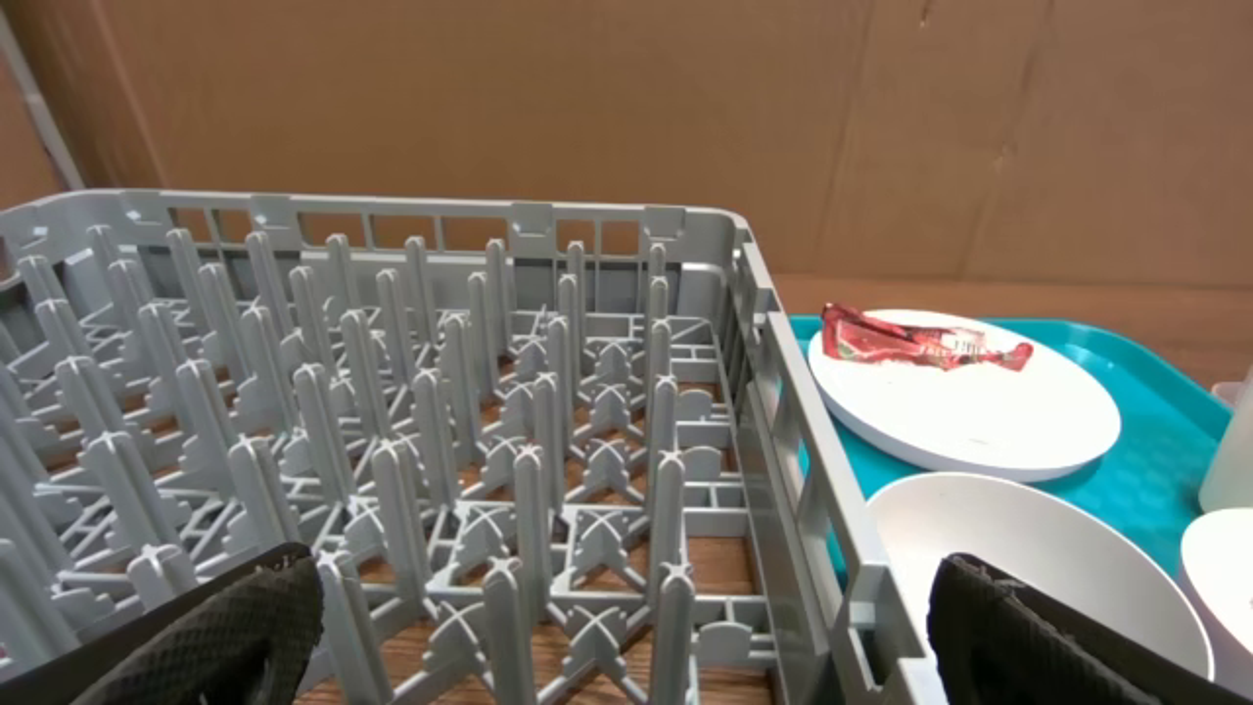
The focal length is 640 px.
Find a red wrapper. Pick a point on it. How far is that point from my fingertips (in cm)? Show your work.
Where the fingertips would meet: at (622, 579), depth ~ 9.5 cm
Red wrapper: at (864, 339), depth ~ 44.8 cm
Forward = object depth - fingertip depth = 44.8 - 9.5 = 35.3 cm
Right of the fingertips ~ 16.7 cm
Down from the fingertips ~ -4.4 cm
Total distance = sqrt(forward**2 + right**2 + down**2) = sqrt(35.3**2 + 16.7**2 + (-4.4)**2) = 39.3 cm
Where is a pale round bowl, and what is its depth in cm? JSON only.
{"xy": [946, 512], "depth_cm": 29.6}
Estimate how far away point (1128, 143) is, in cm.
55.1
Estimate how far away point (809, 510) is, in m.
0.235
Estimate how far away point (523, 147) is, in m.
0.564
